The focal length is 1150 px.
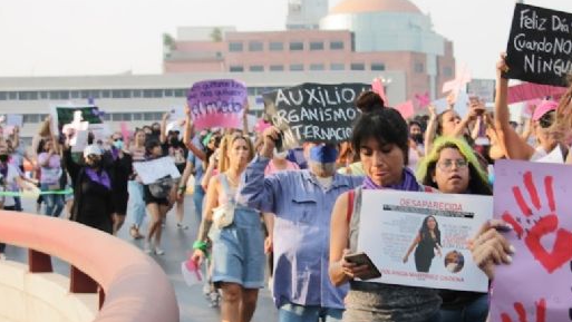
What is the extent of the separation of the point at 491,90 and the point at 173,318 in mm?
19374

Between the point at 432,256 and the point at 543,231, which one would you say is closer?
the point at 543,231

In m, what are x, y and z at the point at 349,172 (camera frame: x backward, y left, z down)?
(-7.84, -0.43, 0.08)

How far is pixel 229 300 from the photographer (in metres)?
9.65

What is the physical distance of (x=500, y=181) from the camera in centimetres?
281

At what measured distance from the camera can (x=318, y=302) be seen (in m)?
6.97

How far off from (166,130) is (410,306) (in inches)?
871

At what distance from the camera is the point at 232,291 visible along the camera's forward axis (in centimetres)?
962

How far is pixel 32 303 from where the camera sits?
7012mm

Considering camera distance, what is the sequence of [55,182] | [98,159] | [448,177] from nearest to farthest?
[448,177]
[98,159]
[55,182]

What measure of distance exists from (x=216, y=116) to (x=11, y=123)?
66.5ft

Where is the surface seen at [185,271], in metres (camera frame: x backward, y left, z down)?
(-10.26, 0.89, 0.98)

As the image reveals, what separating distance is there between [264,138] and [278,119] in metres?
1.67

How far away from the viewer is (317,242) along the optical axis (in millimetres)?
6961

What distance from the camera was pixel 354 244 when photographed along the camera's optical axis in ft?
16.1

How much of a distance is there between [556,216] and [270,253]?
27.0 ft

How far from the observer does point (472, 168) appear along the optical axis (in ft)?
18.8

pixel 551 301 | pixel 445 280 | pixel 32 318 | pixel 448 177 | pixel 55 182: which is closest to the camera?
pixel 551 301

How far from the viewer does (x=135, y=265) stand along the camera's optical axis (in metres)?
3.87

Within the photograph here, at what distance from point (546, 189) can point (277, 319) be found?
9.47 metres

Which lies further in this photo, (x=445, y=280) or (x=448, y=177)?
(x=448, y=177)

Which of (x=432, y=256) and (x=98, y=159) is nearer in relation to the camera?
(x=432, y=256)

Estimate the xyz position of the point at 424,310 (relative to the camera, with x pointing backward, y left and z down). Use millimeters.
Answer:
(-4915, -594, 643)
